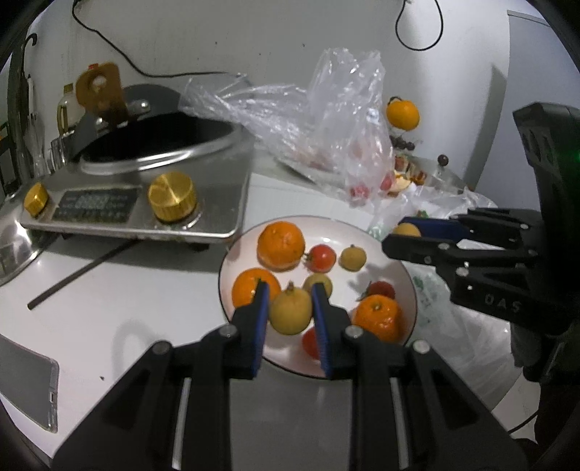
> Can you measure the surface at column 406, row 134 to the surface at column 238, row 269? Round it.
58 cm
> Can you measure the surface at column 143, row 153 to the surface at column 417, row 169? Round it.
50 cm
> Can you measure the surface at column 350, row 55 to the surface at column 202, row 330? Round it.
50 cm
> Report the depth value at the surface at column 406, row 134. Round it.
51 cm
